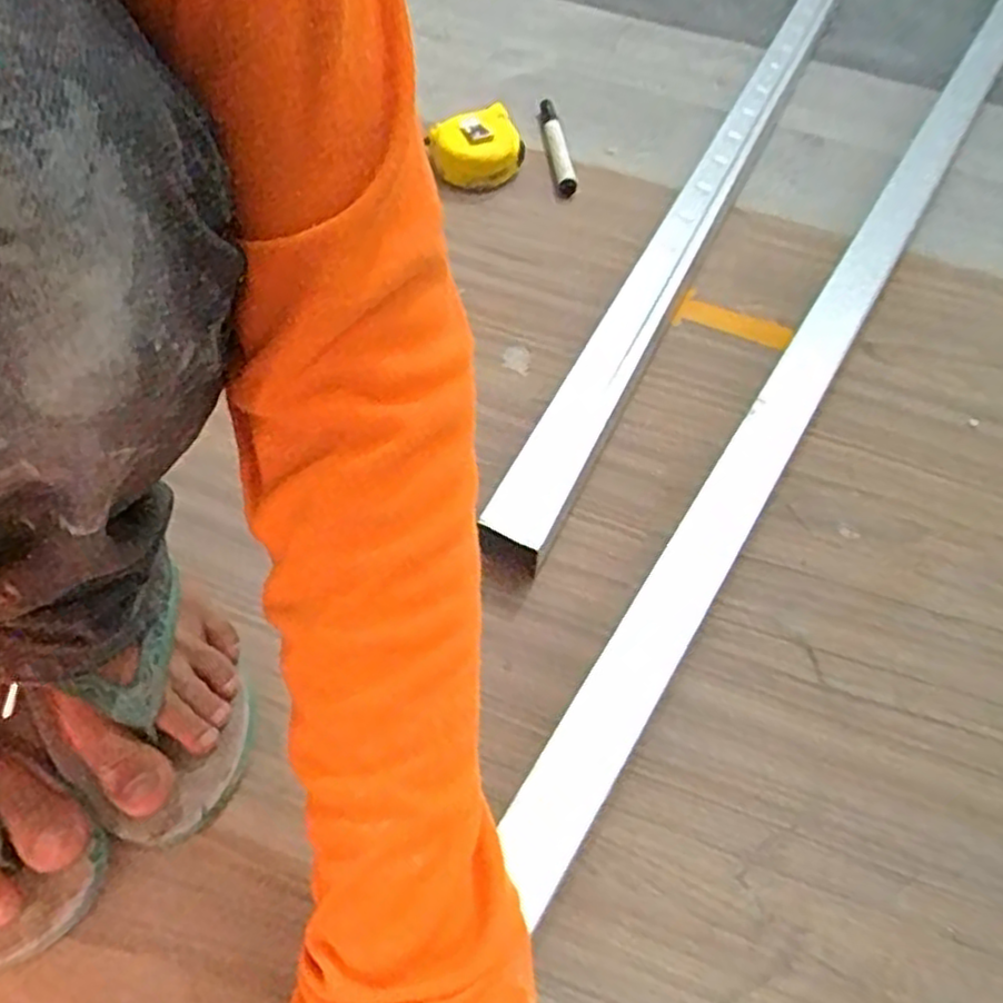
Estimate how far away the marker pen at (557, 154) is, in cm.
80.9
